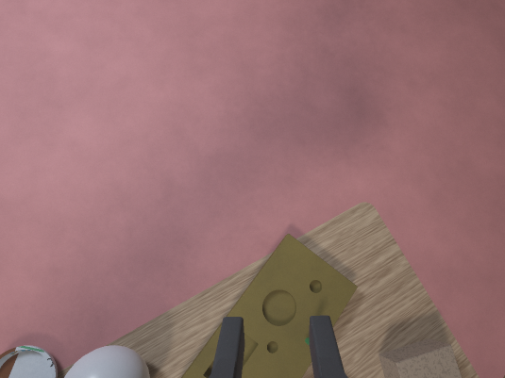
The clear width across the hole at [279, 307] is 3.4 centimetres.
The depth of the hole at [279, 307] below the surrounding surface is 0.5 centimetres.
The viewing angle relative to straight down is 18 deg.
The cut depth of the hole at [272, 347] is 0.5 centimetres.
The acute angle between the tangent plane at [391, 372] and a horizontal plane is 90 deg.
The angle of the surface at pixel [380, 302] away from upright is 90 deg.
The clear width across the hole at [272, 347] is 1.1 centimetres.
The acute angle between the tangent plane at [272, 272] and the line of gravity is 90 deg.
